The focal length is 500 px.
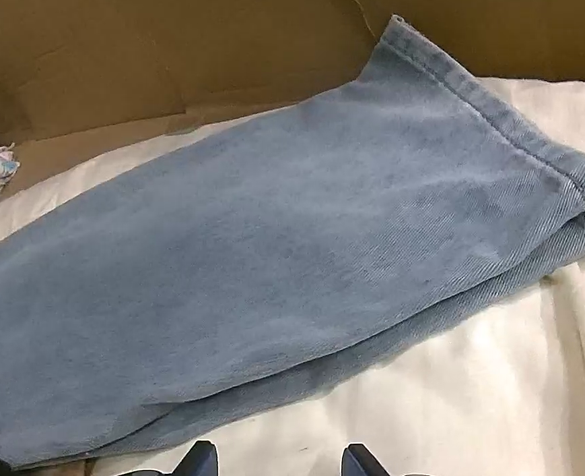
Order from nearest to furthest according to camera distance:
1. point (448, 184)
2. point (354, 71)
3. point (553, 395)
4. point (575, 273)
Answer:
1. point (553, 395)
2. point (575, 273)
3. point (448, 184)
4. point (354, 71)

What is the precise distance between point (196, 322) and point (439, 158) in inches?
5.77

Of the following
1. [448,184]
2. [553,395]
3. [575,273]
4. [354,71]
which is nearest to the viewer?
[553,395]

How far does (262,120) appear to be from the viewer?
0.34 metres

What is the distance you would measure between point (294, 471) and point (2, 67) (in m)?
0.59

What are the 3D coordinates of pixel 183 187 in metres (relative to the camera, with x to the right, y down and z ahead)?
(-0.069, -0.033, 0.313)

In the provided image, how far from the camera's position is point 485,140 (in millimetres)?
241

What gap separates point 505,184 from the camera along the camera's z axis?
0.693ft

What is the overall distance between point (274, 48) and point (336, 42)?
0.176 ft

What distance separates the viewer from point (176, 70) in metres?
0.44

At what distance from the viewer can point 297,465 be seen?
166 mm

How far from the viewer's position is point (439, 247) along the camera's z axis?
0.672ft

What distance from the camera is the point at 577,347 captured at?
16.1cm

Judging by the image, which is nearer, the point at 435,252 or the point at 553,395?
the point at 553,395

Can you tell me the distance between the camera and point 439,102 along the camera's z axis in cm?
27.8

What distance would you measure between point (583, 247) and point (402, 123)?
0.436ft

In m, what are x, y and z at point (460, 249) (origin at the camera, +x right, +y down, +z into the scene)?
(0.069, 0.003, 0.199)

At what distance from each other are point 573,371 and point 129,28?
433 mm

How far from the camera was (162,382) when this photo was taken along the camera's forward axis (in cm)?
21.3

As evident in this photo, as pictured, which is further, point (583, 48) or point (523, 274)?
point (583, 48)

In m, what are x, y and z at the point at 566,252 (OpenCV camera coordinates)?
(0.111, 0.001, 0.184)
